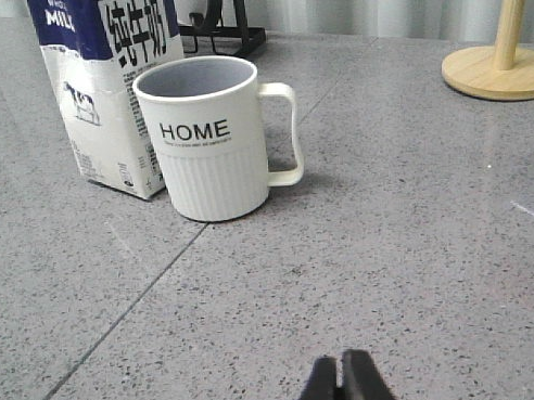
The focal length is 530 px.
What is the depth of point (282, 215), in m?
0.398
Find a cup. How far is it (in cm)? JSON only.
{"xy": [198, 102], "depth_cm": 33.1}
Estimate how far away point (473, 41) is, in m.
0.730
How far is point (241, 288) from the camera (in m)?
0.335
